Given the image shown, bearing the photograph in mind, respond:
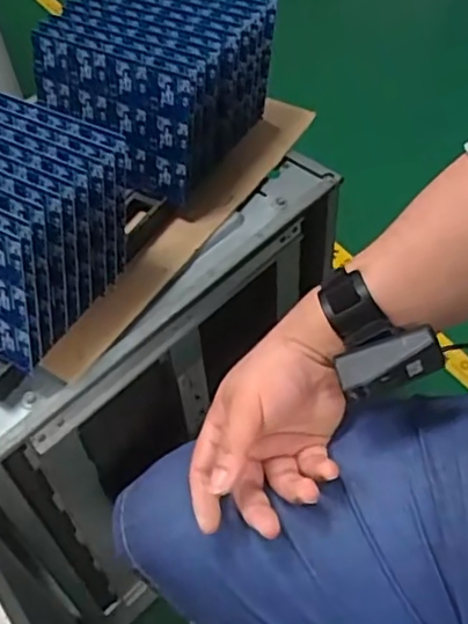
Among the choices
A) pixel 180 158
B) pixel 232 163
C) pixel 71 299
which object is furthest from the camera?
pixel 232 163

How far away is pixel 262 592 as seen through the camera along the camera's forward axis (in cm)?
50.5

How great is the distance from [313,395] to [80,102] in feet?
1.285

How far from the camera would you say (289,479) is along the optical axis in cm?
47.8

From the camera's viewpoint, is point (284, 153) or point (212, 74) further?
point (284, 153)

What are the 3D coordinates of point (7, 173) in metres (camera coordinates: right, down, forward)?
(-0.180, -0.111, 0.520)

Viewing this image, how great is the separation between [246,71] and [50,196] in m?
0.285

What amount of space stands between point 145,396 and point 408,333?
33.6 cm

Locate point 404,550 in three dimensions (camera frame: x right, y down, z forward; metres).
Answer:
(0.114, 0.158, 0.464)

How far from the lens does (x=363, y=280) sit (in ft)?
1.560

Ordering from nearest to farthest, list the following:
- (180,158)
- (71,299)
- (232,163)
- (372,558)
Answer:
1. (372,558)
2. (71,299)
3. (180,158)
4. (232,163)

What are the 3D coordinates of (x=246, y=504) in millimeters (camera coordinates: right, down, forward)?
(8, 133, 479)

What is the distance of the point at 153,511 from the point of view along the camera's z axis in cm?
53.8

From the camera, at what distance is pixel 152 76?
0.603 meters

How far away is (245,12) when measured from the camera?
64.6 centimetres

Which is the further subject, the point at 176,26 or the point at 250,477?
the point at 176,26

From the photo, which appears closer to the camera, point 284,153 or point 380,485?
point 380,485

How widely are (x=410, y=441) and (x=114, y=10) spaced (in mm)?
514

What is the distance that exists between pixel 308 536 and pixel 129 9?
53.2 cm

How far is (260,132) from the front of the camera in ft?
2.477

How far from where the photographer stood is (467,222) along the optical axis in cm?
43.4

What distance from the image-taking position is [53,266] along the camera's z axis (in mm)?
537

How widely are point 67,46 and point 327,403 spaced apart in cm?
43.0
